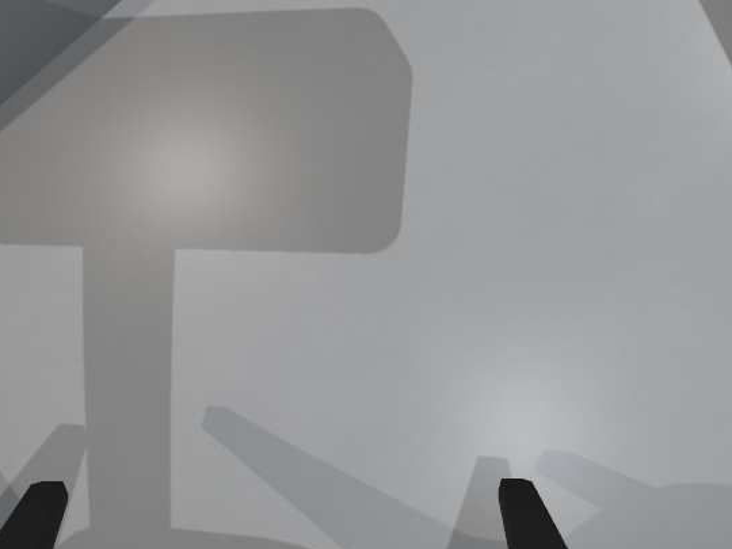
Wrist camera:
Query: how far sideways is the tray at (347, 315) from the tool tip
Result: 0.5 inches right
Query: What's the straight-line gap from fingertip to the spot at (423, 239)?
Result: around 2.0 inches
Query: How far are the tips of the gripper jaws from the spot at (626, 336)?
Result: around 2.6 inches
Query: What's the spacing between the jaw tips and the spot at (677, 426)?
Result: around 2.8 inches
